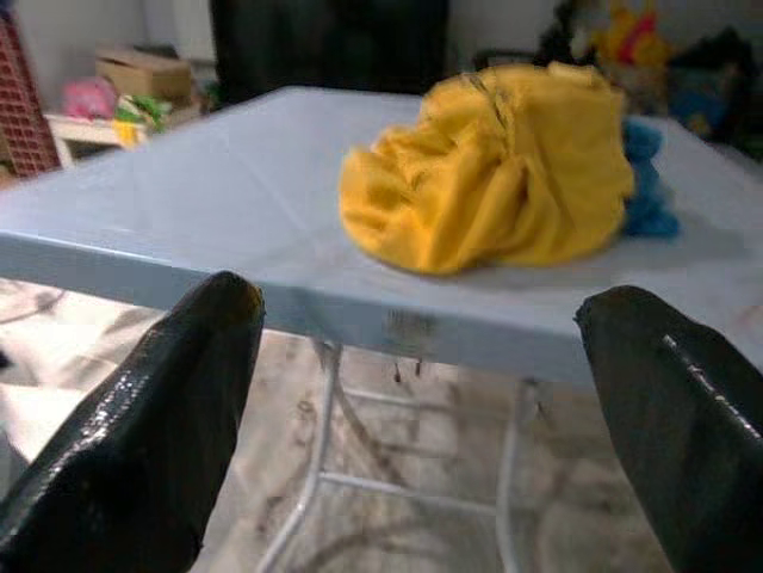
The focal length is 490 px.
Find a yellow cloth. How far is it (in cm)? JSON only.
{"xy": [513, 173], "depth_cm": 31.6}
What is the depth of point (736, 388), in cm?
6.4
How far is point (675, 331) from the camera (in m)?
0.076
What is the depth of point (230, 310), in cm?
8.4
